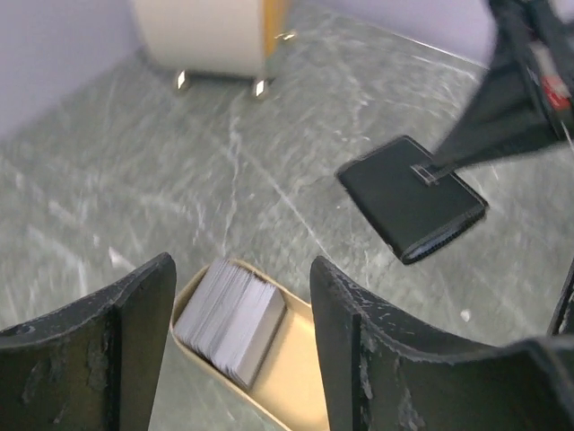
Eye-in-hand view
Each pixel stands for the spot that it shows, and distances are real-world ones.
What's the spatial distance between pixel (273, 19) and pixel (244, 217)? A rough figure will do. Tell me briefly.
Pixel (273, 19) and pixel (244, 217) are 10 in apart.
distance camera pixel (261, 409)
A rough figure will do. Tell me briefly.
Looking through the camera, pixel (261, 409) is about 13 in away.
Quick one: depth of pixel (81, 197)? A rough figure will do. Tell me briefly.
Pixel (81, 197) has a depth from the camera of 19 in.
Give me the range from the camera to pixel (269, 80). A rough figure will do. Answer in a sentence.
Relative to the camera, pixel (269, 80) sits at a depth of 23 in.
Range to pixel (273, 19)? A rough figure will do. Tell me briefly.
The distance from the camera to pixel (273, 19) is 19 in.
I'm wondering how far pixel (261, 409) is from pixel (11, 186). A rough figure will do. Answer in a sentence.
Measured point to point, pixel (11, 186) and pixel (261, 409) are 17 in apart.
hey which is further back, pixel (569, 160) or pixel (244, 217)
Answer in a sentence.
From the camera's viewpoint, the farther of pixel (569, 160) and pixel (244, 217) is pixel (569, 160).
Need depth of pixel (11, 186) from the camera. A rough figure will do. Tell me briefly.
The camera's distance to pixel (11, 186) comes out to 19 in.
